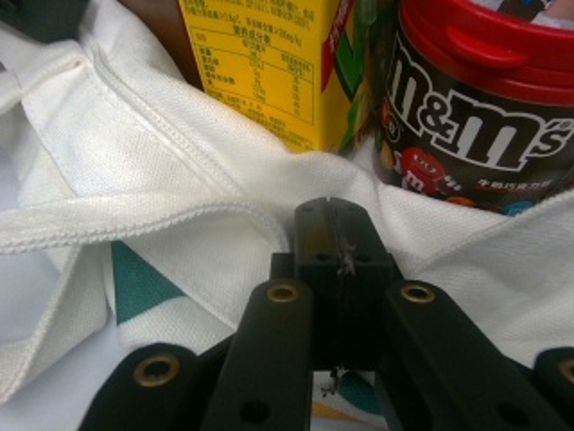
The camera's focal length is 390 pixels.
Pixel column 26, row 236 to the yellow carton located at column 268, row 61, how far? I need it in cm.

The distance is about 6.8 cm.

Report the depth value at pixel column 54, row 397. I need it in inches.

Roughly 4.5 in.

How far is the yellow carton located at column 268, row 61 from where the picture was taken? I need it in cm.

Around 10.1 cm.

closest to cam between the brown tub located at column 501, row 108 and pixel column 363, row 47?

The brown tub located at column 501, row 108 is in front.

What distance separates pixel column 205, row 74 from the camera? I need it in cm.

It's 10.0 cm away.

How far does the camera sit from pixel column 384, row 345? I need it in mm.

Around 75 mm.

